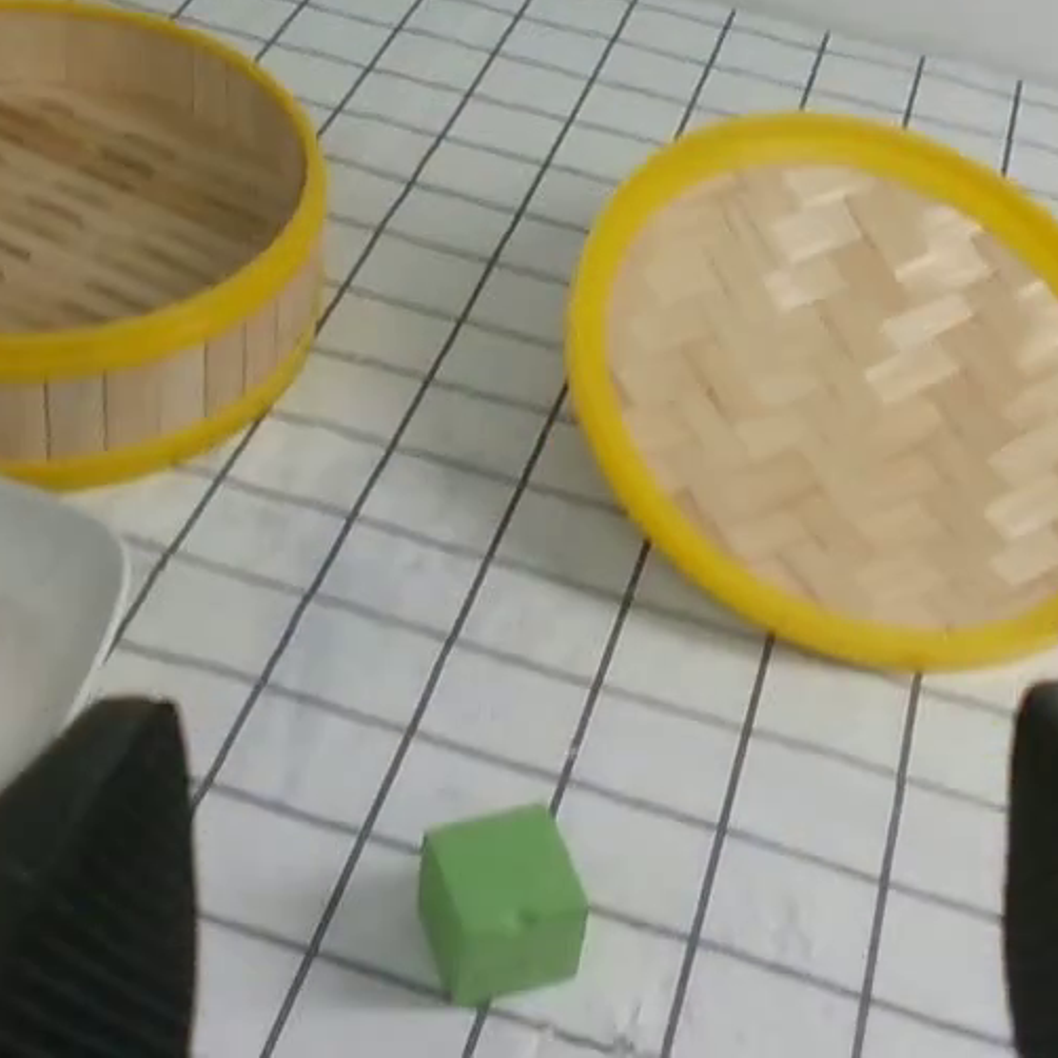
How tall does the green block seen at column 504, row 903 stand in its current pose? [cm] 3.6
